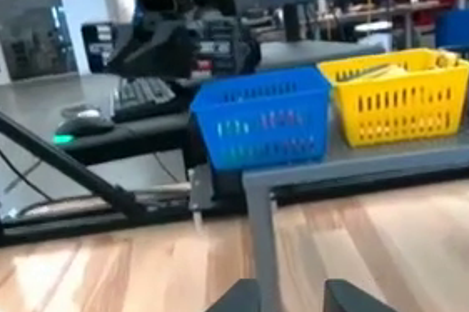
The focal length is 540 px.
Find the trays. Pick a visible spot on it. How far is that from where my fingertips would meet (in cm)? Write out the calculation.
Where the fingertips would meet: at (293, 301), depth: about 10.9 cm
Trays: at (399, 94), depth: about 43.8 cm
Forward = object depth - fingertip depth = 43.8 - 10.9 = 32.9 cm
Right of the fingertips: about 11.8 cm
Down from the fingertips: about -11.1 cm
Distance = sqrt(forward^2 + right^2 + down^2) = sqrt(32.9^2 + 11.8^2 + (-11.1)^2) = 36.7 cm
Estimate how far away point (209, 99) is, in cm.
55.8
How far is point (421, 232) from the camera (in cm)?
64.5
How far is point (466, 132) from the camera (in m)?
0.460
